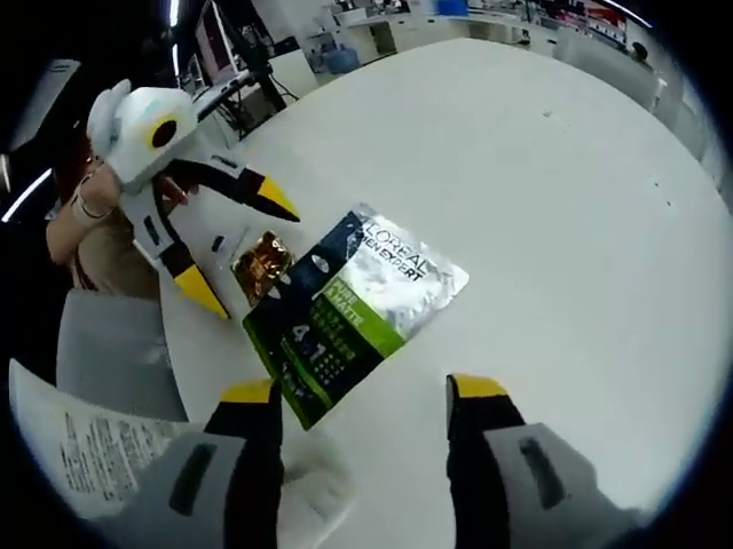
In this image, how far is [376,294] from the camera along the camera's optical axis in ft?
0.555

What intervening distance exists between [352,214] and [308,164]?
0.121 metres

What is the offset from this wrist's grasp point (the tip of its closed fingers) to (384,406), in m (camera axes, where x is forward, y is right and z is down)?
(0.009, 0.001, 0.029)

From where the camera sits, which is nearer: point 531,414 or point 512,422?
point 512,422

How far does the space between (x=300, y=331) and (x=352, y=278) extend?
0.184ft

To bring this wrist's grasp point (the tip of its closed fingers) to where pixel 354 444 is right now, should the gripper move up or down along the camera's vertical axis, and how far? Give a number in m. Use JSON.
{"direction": "down", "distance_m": 0.057}

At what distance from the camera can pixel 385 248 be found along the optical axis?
7.32 inches

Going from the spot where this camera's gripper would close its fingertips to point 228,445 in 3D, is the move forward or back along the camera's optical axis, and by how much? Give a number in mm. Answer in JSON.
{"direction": "back", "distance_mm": 76}

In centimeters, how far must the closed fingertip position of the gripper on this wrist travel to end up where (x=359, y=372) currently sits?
2.7

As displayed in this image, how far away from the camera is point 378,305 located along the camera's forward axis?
0.165 meters

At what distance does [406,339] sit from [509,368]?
0.071m

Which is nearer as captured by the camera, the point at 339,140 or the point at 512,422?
the point at 512,422

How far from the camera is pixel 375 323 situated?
160 mm

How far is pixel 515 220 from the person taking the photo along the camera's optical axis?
16.4 centimetres

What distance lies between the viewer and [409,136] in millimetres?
247

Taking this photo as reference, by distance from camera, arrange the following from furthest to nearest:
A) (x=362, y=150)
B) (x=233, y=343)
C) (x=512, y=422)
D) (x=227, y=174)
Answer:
(x=362, y=150) > (x=233, y=343) > (x=227, y=174) > (x=512, y=422)

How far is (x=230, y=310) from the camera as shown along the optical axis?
0.693 feet

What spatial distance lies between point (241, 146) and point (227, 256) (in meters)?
0.300

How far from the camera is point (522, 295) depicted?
0.455 ft

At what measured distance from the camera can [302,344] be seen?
169mm

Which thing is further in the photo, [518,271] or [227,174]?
[227,174]

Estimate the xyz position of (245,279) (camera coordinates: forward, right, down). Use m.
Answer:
(0.219, -0.118, 0.006)

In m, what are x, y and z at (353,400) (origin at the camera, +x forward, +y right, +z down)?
(0.143, -0.007, 0.083)

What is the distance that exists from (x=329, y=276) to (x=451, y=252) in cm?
9.6

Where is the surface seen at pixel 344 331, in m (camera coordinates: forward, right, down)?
(0.164, -0.014, 0.040)

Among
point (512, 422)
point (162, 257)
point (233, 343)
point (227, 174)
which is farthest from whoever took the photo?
point (233, 343)

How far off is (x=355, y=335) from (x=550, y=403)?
142mm
